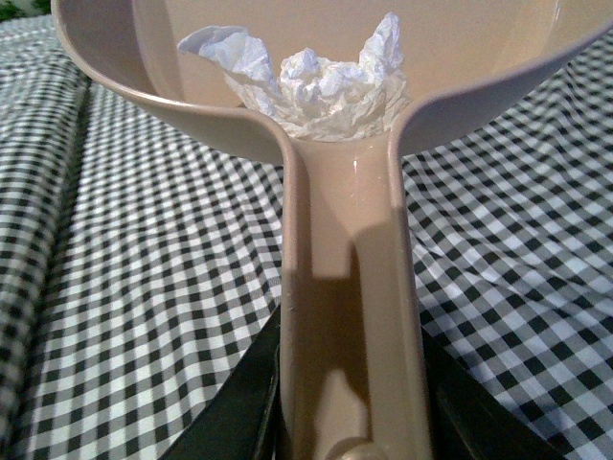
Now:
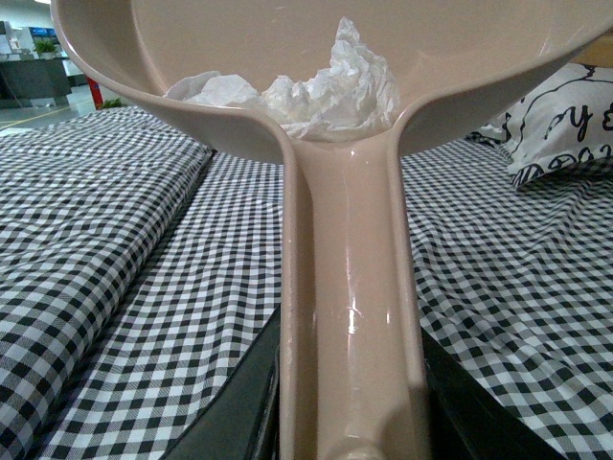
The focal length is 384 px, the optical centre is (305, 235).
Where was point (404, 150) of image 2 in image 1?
on the gripper
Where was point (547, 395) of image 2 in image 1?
out of view
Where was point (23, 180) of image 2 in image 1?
out of view
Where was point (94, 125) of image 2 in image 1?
out of view
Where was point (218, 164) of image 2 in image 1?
[101, 98]
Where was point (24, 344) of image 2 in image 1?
out of view
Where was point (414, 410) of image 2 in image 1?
on the gripper
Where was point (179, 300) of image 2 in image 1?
[112, 349]
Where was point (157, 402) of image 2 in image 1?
out of view
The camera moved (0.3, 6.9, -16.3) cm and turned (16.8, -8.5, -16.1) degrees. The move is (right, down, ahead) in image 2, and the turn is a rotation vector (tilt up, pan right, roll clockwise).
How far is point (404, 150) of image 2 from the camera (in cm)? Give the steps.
In image 1: it moves with the camera, so can't triangulate
Depth: about 10.7 cm
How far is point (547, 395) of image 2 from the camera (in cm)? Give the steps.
In image 1: out of view, so can't triangulate
Depth: about 33.2 cm
